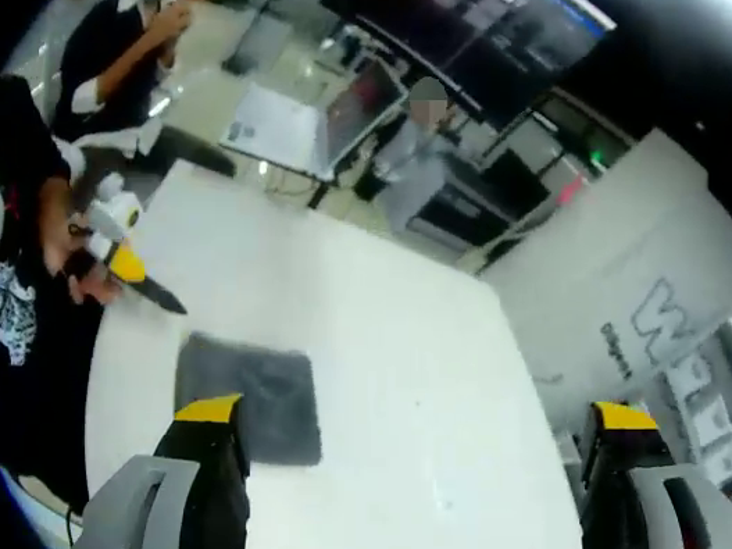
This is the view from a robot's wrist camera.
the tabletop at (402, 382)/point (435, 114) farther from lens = Point (435, 114).
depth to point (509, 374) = 83 cm.
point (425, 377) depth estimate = 62 cm.
